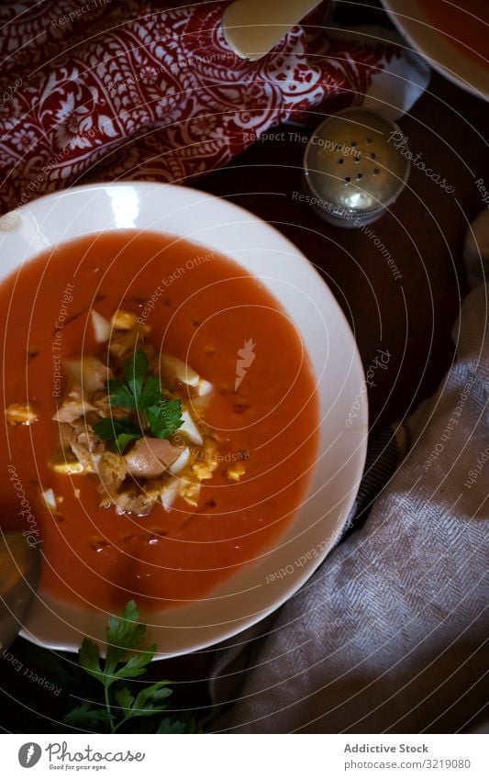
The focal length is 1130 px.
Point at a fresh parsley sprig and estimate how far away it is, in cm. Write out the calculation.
Position in the image: (118, 673)
Endpoints: (125, 725), (126, 606)
Size in the image = √((126 − 125)² + (725 − 606)²) = 119 px
Actual size ≈ 5.4 cm
Depth = focal length × actual size ÷ size in the image = 1130 × 5.4 ÷ 119 = 51.3 cm
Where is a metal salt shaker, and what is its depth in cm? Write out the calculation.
Position in the image: (354, 167)
Endpoints: (339, 226), (368, 111)
Size in the image = √((368 − 339)² + (226 − 111)²) = 119 px
Actual size ≈ 5.5 cm
Depth = focal length × actual size ÷ size in the image = 1130 × 5.5 ÷ 119 = 52.2 cm
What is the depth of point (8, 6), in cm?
53.8
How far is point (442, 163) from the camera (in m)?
0.553
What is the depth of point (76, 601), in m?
0.521
